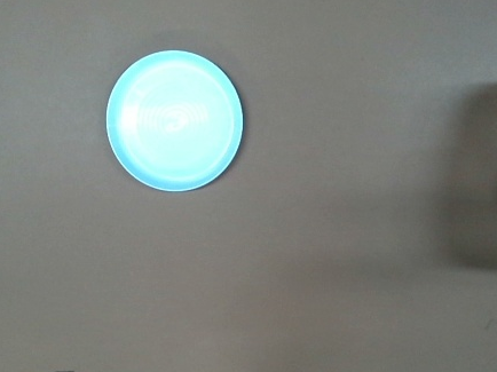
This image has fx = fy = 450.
Width-wise, the light blue plate at column 174, row 109 comes in at 18.4 cm.
The light blue plate at column 174, row 109 lies at roughly 60.3 cm from the camera.
